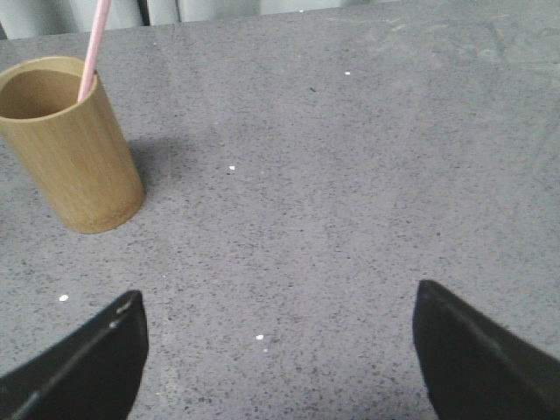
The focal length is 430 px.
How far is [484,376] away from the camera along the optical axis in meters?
0.080

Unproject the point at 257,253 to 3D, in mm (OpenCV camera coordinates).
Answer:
(-17, 46, 368)

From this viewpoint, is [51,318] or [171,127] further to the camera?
[171,127]

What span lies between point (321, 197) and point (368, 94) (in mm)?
170

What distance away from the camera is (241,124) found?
1.569 feet

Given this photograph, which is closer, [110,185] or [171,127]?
[110,185]

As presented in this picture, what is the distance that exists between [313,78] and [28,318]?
1.280ft

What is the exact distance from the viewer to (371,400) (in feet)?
0.955

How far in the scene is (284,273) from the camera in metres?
0.355

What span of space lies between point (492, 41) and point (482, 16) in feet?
0.227

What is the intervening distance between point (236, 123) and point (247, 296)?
0.698ft

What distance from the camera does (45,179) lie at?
12.95 inches

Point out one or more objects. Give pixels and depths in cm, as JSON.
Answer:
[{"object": "stick", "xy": [93, 45], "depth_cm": 30.5}]

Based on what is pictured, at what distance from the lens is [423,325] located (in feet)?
0.354

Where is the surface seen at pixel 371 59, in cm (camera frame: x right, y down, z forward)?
(12.0, -17.9, 55.4)

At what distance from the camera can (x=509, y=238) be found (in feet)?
1.218

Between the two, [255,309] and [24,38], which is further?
[24,38]

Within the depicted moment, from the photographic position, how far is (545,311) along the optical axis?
32.8 centimetres
